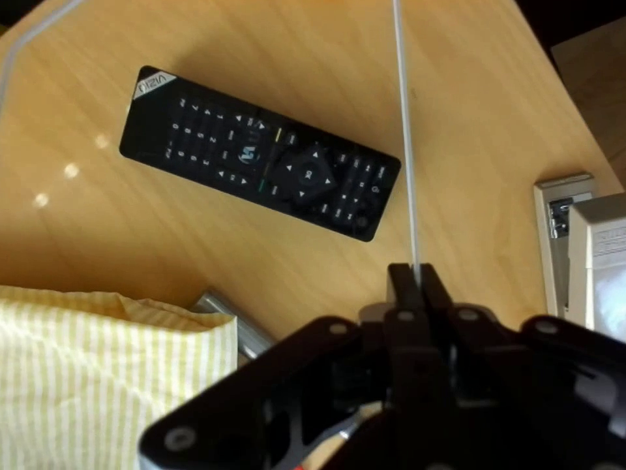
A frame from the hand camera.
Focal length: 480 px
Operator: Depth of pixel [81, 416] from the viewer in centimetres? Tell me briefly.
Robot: I'd estimate 33.3 cm.
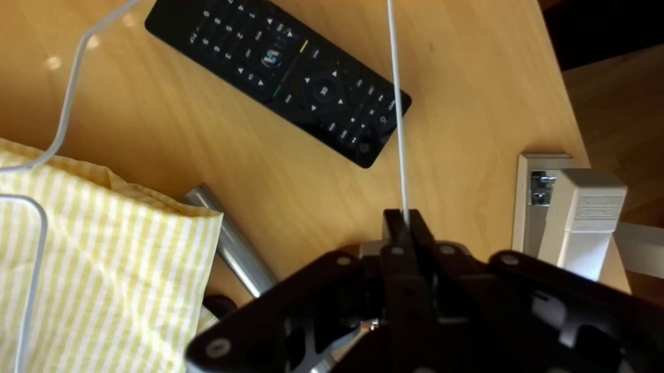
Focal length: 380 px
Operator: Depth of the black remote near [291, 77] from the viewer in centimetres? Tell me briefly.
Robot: I'd estimate 23.8 cm.
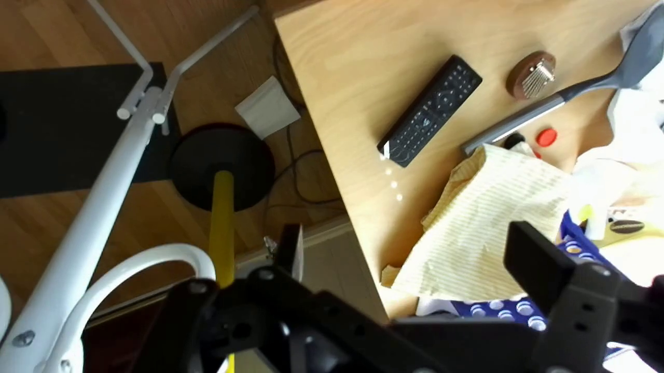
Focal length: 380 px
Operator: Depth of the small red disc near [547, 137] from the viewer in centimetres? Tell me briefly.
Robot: I'd estimate 63.7 cm.
